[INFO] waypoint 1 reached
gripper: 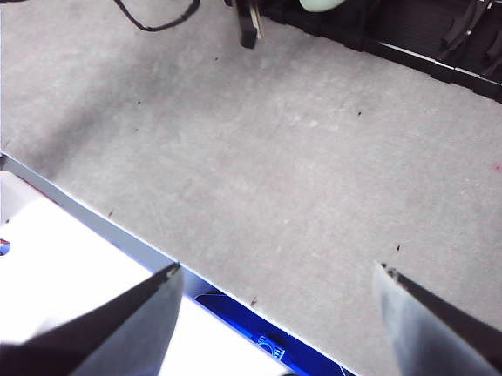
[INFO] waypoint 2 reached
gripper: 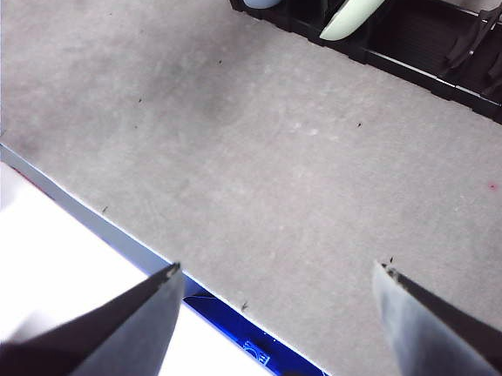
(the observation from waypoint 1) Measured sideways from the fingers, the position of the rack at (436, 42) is 18 centimeters right.
